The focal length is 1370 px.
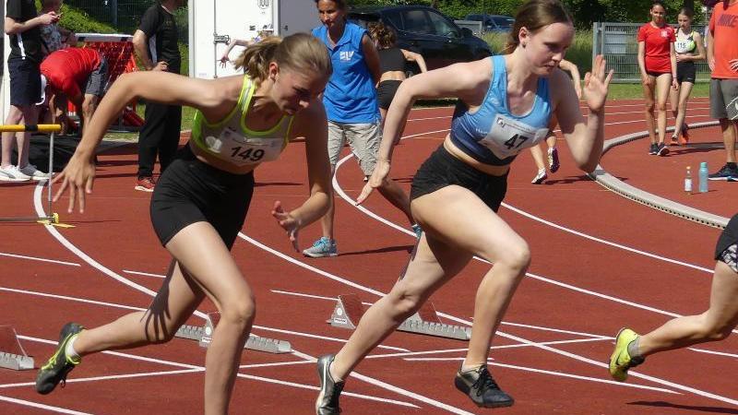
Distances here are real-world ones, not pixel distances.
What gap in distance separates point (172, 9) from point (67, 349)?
8.42 metres

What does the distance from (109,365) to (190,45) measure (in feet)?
62.4

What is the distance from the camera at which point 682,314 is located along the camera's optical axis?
29.9 feet

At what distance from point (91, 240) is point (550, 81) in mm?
6144

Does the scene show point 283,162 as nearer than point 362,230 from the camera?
No

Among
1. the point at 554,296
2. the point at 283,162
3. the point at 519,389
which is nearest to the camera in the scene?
the point at 519,389

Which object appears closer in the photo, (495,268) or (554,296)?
(495,268)

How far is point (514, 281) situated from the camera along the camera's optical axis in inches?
231

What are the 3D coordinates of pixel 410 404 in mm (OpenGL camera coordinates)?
(202, -950, -6621)

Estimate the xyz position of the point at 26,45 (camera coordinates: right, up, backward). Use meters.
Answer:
(-3.63, 1.72, -14.55)

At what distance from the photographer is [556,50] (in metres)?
6.02

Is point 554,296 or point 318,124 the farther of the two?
point 554,296

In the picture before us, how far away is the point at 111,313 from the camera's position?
866cm

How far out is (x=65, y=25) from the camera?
117 feet

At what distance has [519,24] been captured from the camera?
20.1ft

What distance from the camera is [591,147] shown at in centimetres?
626

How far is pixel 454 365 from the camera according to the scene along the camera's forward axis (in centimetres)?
753

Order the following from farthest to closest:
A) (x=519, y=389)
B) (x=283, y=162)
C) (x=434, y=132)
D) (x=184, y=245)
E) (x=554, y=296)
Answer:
(x=434, y=132) → (x=283, y=162) → (x=554, y=296) → (x=519, y=389) → (x=184, y=245)

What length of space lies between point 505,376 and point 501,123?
5.77ft

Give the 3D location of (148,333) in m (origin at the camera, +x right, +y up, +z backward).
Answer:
(-0.93, -0.53, -5.78)

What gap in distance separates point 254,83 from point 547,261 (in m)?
6.00

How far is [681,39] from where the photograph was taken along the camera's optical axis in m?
19.4

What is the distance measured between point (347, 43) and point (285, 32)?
13567 millimetres
